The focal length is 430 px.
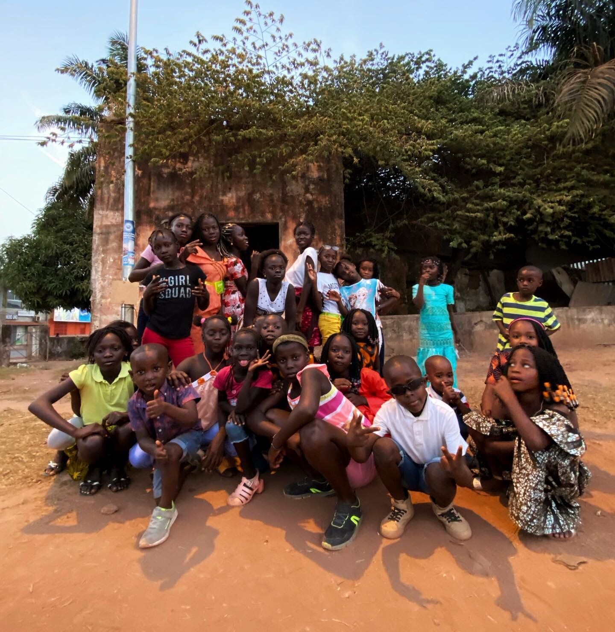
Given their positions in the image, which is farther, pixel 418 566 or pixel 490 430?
pixel 490 430

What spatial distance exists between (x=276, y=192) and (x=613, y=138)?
21.4 ft

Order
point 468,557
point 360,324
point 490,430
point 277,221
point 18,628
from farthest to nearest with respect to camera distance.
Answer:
point 277,221 → point 360,324 → point 490,430 → point 468,557 → point 18,628

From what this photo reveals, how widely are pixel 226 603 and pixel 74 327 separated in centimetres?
3205

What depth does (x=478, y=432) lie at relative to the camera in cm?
255

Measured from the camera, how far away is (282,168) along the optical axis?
7391 mm

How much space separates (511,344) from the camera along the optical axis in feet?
9.29

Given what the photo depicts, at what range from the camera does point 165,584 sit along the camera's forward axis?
6.36 feet

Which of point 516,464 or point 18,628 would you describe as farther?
point 516,464

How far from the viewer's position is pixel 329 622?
1717mm

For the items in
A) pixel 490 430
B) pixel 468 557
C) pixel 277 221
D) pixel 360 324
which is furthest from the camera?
pixel 277 221

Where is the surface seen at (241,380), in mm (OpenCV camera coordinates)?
(-419, 412, 2734)

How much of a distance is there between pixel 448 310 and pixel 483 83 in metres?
7.50

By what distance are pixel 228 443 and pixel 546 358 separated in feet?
6.51

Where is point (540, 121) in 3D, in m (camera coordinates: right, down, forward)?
(4.57, -3.81, 8.42)

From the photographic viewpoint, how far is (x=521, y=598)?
5.93 feet

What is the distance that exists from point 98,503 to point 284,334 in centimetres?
156

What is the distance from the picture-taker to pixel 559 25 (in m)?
9.15

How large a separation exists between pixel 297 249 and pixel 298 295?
3.63 metres

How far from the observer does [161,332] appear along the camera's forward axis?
324 centimetres

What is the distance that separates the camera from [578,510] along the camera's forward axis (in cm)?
225

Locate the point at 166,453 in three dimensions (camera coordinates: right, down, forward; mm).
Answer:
(-768, 751, 2344)

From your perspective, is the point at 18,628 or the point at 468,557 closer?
the point at 18,628
